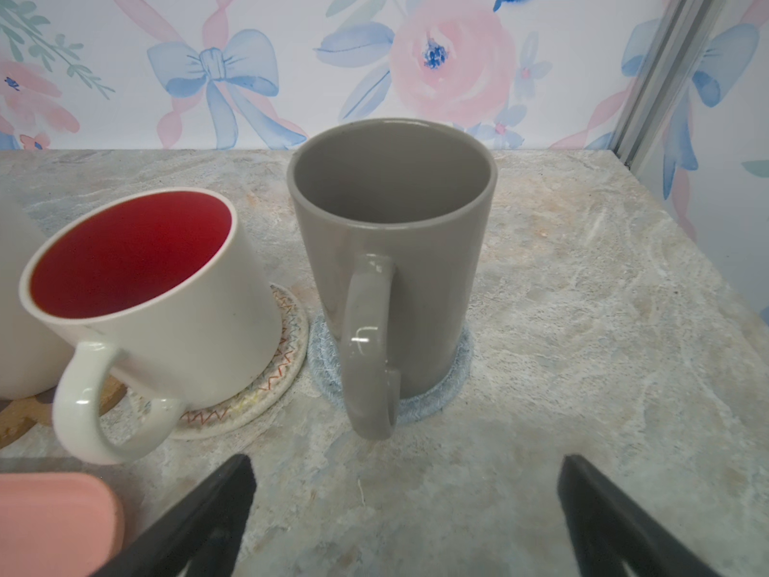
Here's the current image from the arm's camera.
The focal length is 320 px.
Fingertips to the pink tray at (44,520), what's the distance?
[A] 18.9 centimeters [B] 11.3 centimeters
A
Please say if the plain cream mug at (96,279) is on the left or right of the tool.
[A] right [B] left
B
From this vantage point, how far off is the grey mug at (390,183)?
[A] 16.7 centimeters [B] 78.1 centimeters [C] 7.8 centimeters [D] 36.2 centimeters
A
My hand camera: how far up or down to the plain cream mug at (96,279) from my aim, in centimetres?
up by 1.8 centimeters
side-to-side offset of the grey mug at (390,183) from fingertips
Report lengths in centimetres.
left by 1.2 centimeters
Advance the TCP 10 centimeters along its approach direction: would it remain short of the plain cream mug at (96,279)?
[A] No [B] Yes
A
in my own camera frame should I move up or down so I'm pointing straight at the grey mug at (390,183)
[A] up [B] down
A
